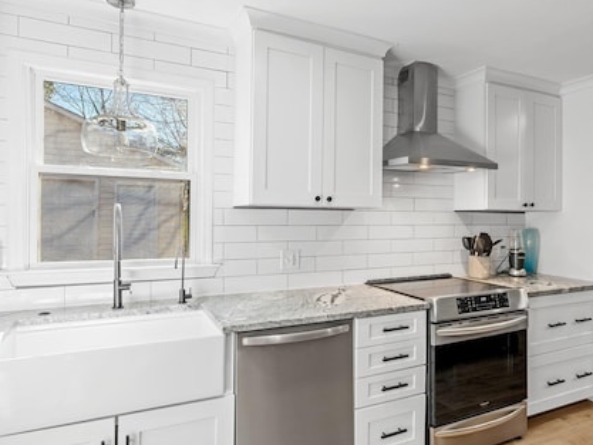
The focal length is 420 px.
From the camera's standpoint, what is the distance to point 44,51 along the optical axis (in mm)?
2143

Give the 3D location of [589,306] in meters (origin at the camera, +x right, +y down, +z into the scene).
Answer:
(2.14, 0.61, 3.01)

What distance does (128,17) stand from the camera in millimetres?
2273

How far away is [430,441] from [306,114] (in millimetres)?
1955

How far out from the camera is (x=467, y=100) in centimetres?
317

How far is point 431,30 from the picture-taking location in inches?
94.7

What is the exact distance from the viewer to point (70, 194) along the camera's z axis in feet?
7.41

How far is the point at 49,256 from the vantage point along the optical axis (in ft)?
7.26

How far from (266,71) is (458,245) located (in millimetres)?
2069

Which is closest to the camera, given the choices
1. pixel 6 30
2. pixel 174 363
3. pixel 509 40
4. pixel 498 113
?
pixel 174 363

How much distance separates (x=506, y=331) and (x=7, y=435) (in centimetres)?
249

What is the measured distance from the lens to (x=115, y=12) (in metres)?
2.23

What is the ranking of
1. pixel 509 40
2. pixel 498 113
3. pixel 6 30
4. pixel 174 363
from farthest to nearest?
pixel 498 113 > pixel 509 40 > pixel 6 30 > pixel 174 363

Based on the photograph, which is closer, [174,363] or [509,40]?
[174,363]

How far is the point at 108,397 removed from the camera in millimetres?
1672

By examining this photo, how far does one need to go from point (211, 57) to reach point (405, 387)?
2.19m

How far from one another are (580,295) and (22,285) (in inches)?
138

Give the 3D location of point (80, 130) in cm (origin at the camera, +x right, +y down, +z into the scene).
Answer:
(-117, -50, 228)

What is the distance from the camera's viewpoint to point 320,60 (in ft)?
7.85

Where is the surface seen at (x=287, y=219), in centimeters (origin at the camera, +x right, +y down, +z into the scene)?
(-5, -2, 270)

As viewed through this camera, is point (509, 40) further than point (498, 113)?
No

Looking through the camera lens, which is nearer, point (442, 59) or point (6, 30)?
point (6, 30)

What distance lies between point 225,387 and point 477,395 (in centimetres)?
149
